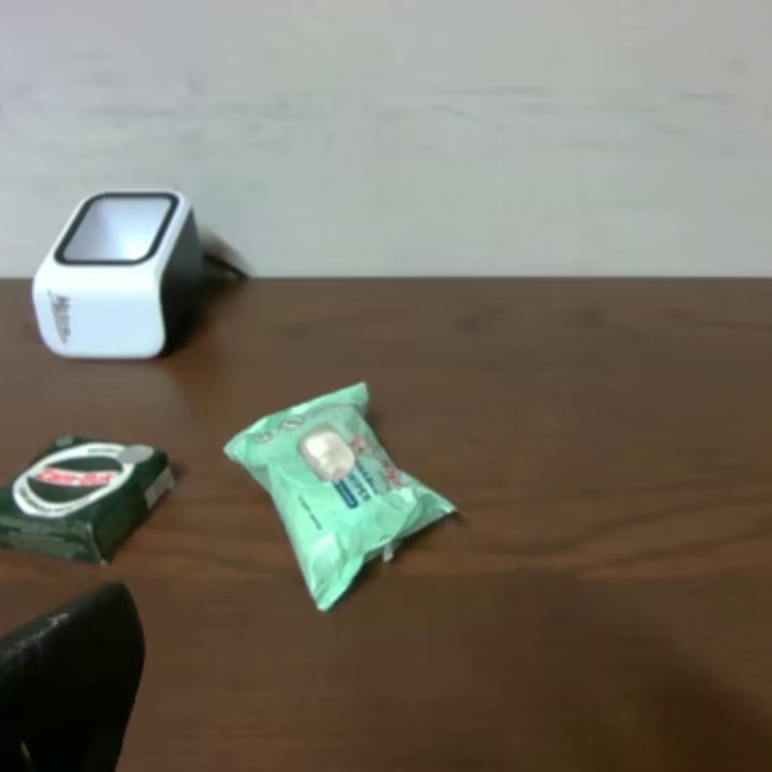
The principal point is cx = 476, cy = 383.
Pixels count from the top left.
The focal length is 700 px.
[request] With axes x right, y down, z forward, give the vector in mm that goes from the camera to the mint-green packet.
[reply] (-57, 54, 314)
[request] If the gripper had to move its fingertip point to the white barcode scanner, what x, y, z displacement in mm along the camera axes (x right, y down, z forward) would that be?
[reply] (-237, -104, 365)
